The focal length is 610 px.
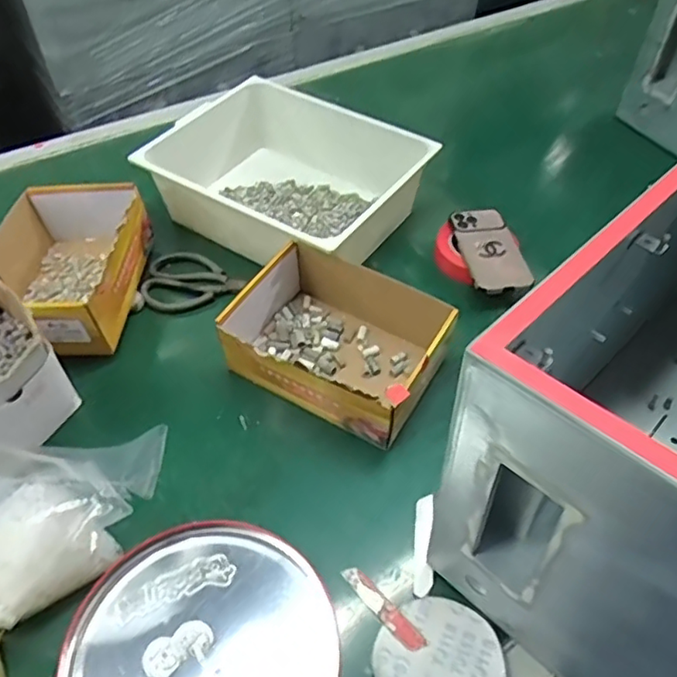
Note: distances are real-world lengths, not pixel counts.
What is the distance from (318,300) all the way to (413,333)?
0.135 m

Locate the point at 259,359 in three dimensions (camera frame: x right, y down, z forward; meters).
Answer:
(-0.088, 0.024, 0.681)

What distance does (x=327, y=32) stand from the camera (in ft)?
4.423

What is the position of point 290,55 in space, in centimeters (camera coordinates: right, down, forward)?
(-10.3, -61.5, 133.1)

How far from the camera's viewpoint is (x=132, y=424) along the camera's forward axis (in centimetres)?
73.7

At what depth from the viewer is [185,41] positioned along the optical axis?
1211mm

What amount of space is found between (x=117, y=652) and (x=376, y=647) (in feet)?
0.775

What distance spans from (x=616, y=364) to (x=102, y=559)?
2.045ft

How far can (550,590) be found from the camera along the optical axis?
18.34 inches

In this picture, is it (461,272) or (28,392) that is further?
(461,272)

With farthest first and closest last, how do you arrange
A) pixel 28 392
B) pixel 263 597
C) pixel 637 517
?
pixel 28 392, pixel 263 597, pixel 637 517

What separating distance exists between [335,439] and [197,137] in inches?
20.13

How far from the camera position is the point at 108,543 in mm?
606

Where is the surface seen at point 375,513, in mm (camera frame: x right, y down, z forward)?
(41, 196, 685)

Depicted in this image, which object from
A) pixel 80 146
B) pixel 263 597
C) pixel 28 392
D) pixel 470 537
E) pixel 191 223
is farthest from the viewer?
pixel 80 146

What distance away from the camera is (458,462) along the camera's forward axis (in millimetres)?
463

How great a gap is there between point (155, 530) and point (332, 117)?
650 millimetres

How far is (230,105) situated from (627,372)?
2.227 feet

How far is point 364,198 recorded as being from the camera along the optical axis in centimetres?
98.4

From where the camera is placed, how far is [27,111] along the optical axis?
2.083m

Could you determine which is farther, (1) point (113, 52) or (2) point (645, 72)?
(1) point (113, 52)

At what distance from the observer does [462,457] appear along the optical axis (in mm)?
455
